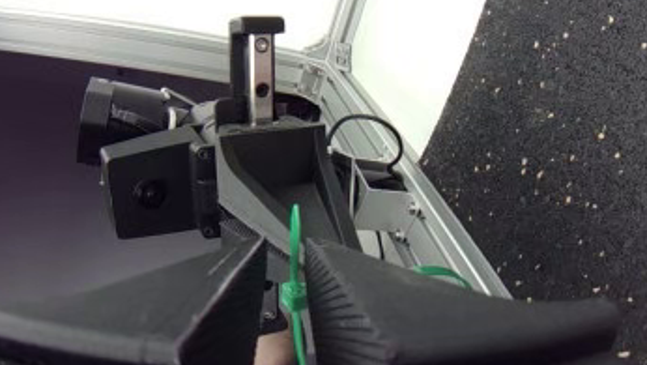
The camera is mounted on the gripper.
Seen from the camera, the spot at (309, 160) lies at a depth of 7.2 inches.
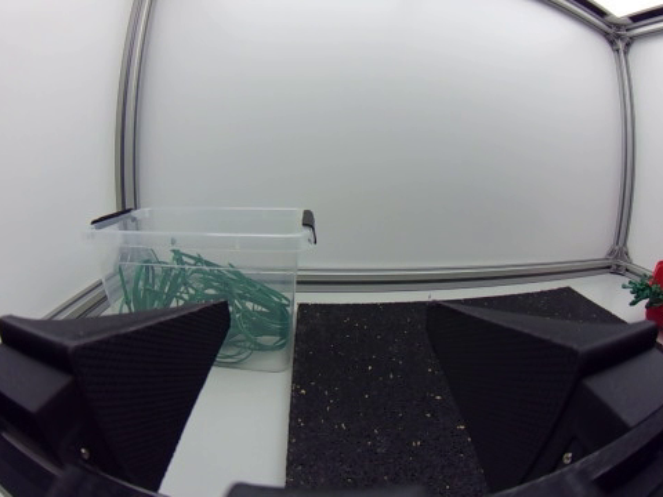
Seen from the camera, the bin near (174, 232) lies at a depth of 11.3 inches.
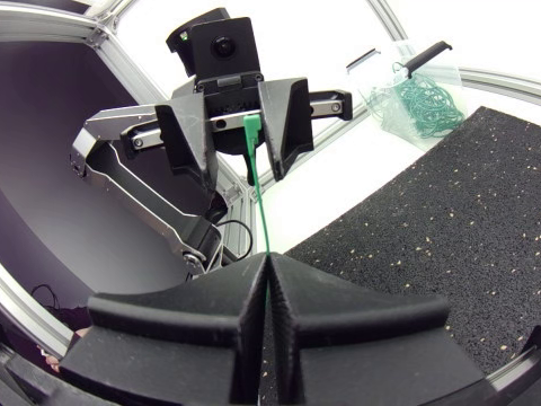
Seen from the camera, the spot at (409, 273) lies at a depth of 11.1 inches.
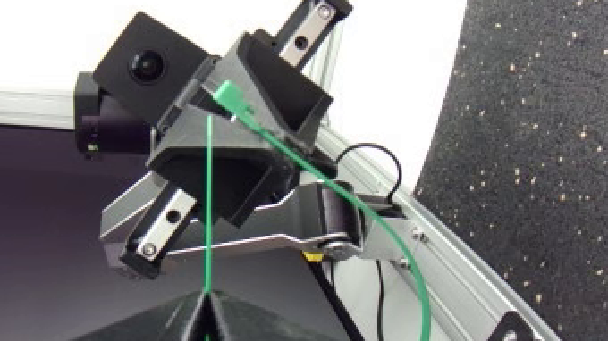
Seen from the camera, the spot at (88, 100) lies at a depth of 8.7 inches.
